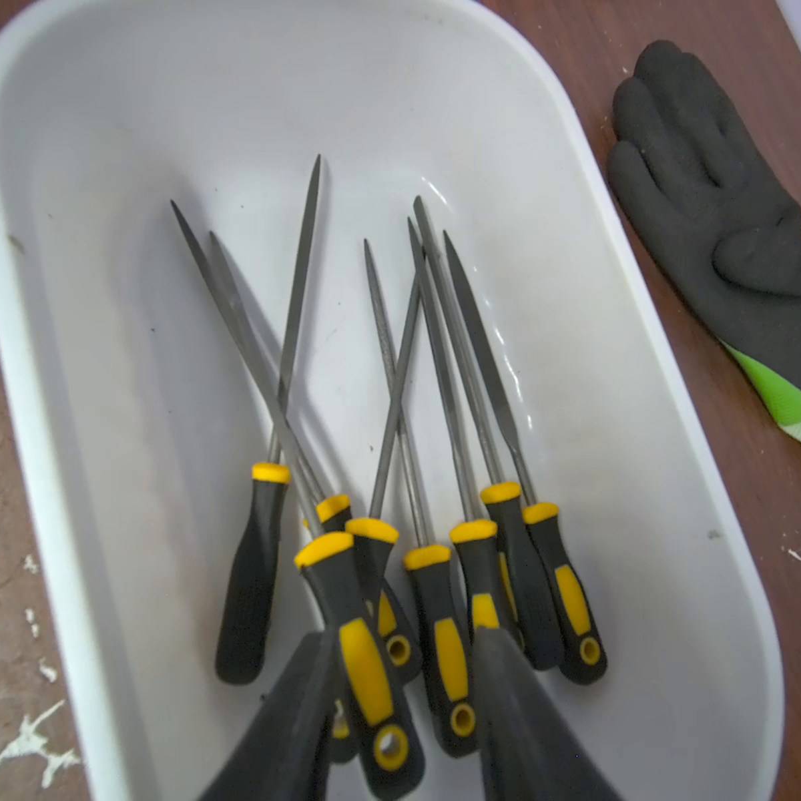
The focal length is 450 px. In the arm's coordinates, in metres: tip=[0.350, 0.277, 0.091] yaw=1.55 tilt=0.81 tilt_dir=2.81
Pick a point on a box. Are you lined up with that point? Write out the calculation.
Box: at (25, 360)
Spot straight below the gripper: (350, 631)
Gap right in the image ≈ -0.076 m
Gap up in the image ≈ 0.054 m
Image right, in the arm's axes = (cos(yaw), sin(yaw)) = (cos(1.55), sin(1.55)) = (0.021, 1.000)
Image up, in the arm's axes = (-sin(yaw), cos(yaw)) = (-1.000, 0.021)
Move = gap right × image right + gap up × image up = -0.076 × (0.021, 1.000) + 0.054 × (-1.000, 0.021) = (-0.056, -0.075) m
Goal = tip + move = (0.350, 0.277) + (-0.056, -0.075) = (0.294, 0.202) m
Distance to move = √((-0.056)² + (-0.075)²) = 0.094 m
Lined up (within 0.02 m)? 0.094 ≥ 0.02, so no
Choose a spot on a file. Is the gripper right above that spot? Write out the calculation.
File: at (361, 610)
Spot straight below the gripper: (350, 631)
Gap right in the image ≈ 0.004 m
Gap up in the image ≈ 0.005 m
Image right, in the arm's axes = (cos(yaw), sin(yaw)) = (cos(1.55), sin(1.55)) = (0.021, 1.000)
Image up, in the arm's axes = (-sin(yaw), cos(yaw)) = (-1.000, 0.021)
Move = gap right × image right + gap up × image up = 0.004 × (0.021, 1.000) + 0.005 × (-1.000, 0.021) = (-0.005, 0.004) m
Goal = tip + move = (0.350, 0.277) + (-0.005, 0.004) = (0.345, 0.281) m
Distance to move = √((-0.005)² + 0.004²) = 0.006 m
Lined up (within 0.02 m)? 0.006 < 0.02, so yes
